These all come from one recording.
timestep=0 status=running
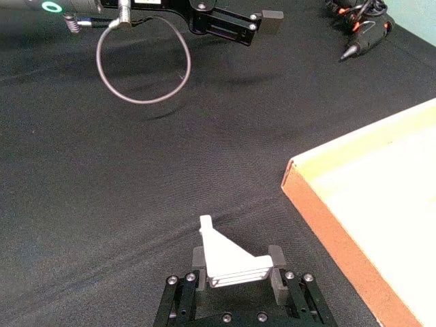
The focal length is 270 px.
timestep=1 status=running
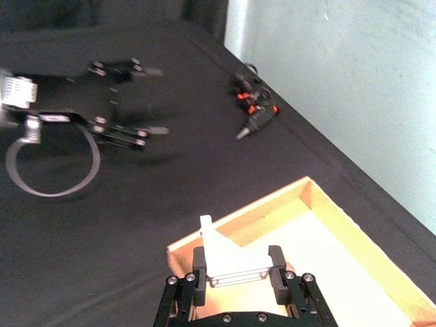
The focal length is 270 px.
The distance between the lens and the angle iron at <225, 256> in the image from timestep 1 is 15.0 cm.
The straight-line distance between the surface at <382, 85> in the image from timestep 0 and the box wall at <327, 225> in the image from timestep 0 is 23.1 cm.
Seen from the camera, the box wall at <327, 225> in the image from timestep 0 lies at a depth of 18.8 cm.
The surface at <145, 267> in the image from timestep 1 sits 28.5 cm from the camera.
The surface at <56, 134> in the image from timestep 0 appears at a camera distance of 26.2 cm.
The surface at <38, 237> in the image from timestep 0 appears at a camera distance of 20.2 cm.
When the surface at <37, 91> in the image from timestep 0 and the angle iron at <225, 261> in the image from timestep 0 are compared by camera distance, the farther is the surface at <37, 91> in the image from timestep 0.
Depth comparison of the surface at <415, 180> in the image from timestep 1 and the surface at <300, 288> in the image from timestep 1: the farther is the surface at <415, 180> in the image from timestep 1.
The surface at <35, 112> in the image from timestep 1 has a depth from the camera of 25.4 cm.
